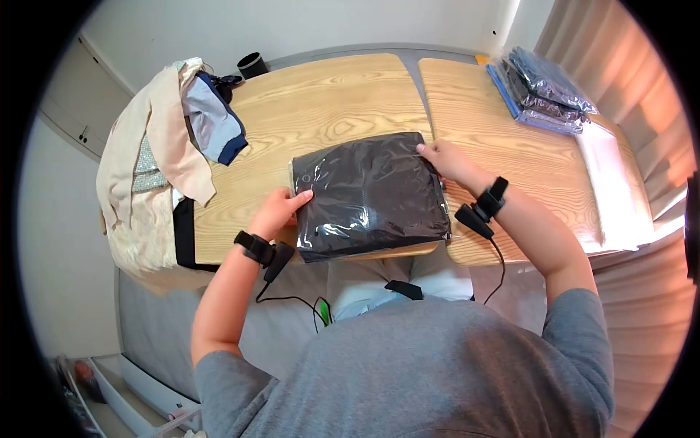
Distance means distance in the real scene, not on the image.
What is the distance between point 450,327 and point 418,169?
0.263 meters

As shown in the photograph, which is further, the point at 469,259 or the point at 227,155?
the point at 227,155

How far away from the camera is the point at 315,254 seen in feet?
1.199

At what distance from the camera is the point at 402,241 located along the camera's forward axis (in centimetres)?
35.1

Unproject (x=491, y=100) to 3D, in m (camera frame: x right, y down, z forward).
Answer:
(0.370, -0.322, 0.447)

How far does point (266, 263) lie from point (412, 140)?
34.0 cm

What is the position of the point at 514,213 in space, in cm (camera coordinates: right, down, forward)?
(22.9, -1.0, 25.3)

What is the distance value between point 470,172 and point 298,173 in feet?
0.977

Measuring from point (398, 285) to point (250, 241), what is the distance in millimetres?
339

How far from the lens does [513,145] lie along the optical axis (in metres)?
0.398

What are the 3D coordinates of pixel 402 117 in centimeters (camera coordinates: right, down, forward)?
(11.6, -22.9, 45.8)

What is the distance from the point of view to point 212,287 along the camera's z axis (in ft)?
0.878

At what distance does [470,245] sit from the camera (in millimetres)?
359

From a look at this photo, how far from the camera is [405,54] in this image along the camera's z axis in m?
1.448

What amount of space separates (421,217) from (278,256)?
0.233 metres

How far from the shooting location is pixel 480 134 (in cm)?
41.4

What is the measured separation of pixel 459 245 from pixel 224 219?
1.601 feet

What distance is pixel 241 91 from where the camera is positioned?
1.894 feet

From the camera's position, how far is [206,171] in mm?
484

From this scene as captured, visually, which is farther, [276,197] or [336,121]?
[336,121]

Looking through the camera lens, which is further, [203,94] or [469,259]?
[203,94]
